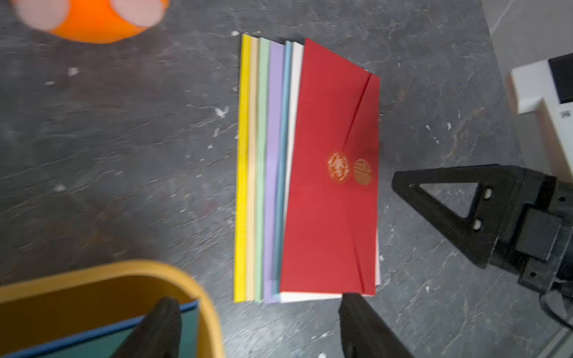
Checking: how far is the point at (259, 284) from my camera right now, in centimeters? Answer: Its depth is about 24.5 cm.
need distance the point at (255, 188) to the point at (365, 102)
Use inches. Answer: 6.5 in or so.
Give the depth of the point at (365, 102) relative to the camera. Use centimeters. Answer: It's 32.7 cm away.
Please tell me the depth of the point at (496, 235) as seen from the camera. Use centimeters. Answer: Roughly 19.7 cm.
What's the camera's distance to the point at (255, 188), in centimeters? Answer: I'd estimate 25.2 cm.
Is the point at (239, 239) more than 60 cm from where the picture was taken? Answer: No
